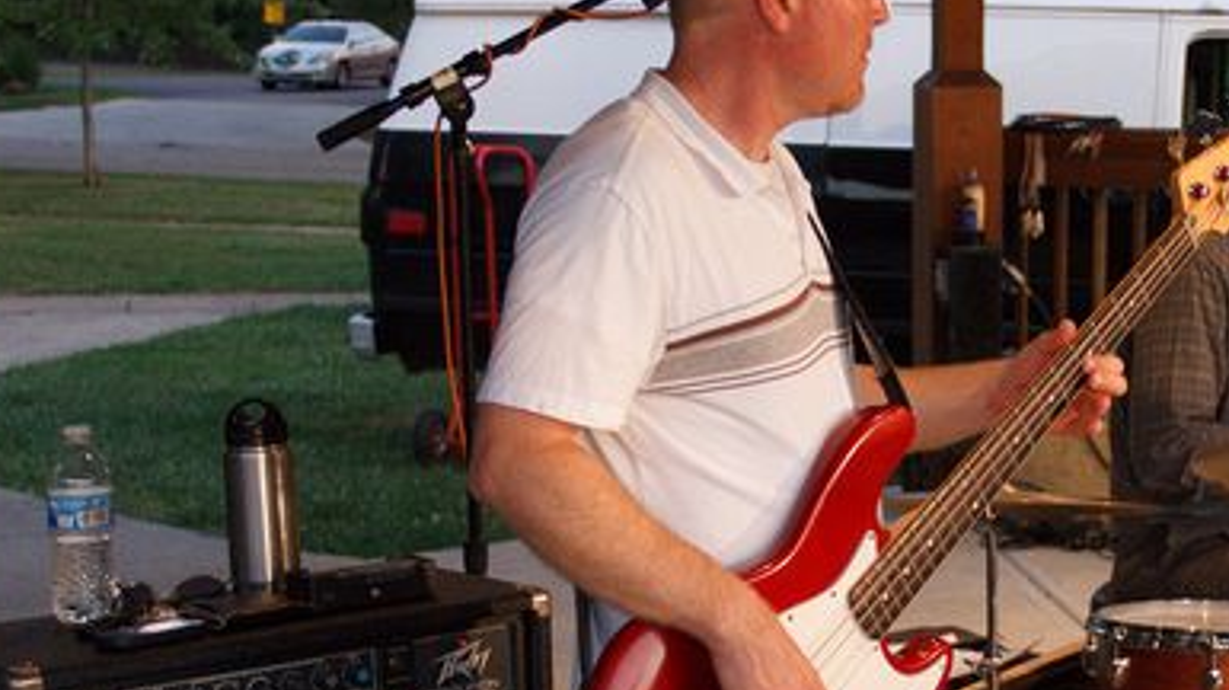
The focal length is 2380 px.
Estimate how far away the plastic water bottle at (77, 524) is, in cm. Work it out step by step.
Edges: (76, 423), (83, 624)
True size across the view ≈ 34.4 cm
Apparent size = √((83 − 76)² + (624 − 423)²) = 201 px
Depth = focal length × true size ÷ apparent size = 2380 × 34.4 ÷ 201 = 407.3 cm
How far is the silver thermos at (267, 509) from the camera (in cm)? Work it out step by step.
Edges: (256, 396), (266, 597)
True size across the view ≈ 30.3 cm
Apparent size = √((266 − 256)² + (597 − 396)²) = 201 px
Depth = focal length × true size ÷ apparent size = 2380 × 30.3 ÷ 201 = 358.8 cm
